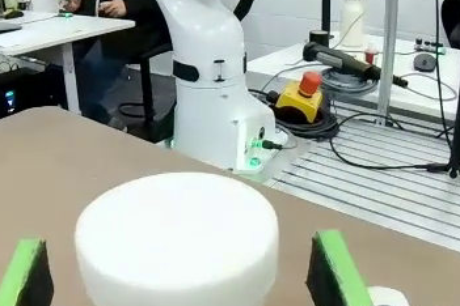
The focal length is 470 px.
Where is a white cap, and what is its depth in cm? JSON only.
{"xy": [176, 249], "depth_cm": 10.7}
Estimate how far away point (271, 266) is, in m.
0.112
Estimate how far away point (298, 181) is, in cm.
73.3
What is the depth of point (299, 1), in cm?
278.4
